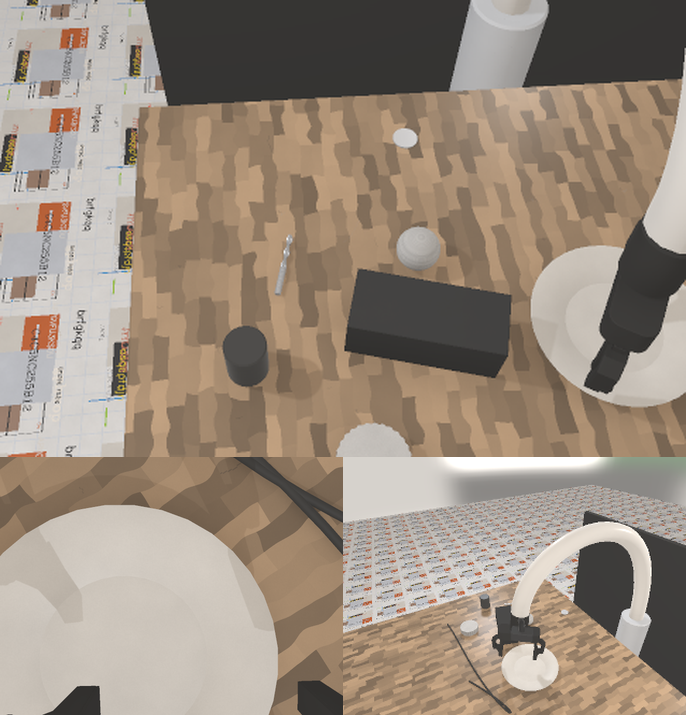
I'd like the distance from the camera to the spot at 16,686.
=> Maybe 5.6 in.
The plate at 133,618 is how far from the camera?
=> Its depth is about 6.0 in.
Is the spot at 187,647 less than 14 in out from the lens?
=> yes
